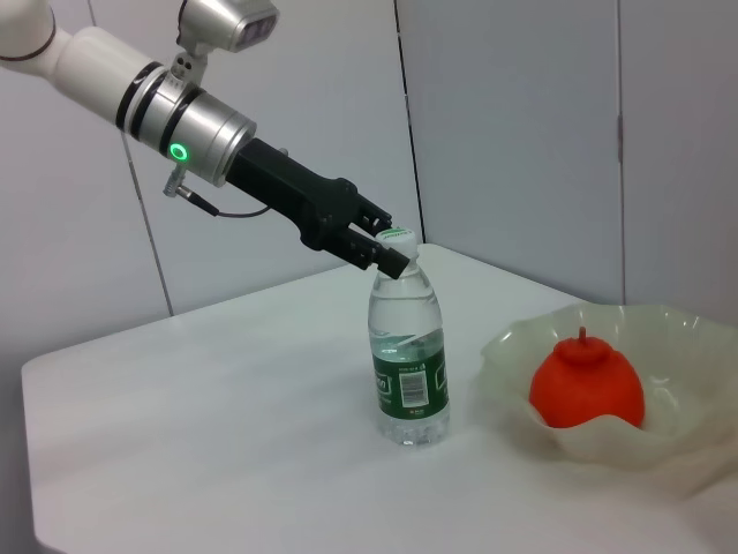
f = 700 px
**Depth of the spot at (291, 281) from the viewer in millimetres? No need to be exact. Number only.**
1024

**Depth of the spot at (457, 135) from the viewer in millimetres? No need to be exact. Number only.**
947

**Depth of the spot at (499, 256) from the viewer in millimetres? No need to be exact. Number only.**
947

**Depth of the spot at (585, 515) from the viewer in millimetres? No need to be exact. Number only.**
478

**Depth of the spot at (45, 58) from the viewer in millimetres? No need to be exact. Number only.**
468

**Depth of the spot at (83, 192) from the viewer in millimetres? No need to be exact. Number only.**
874

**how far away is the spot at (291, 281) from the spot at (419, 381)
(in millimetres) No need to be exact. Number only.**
506

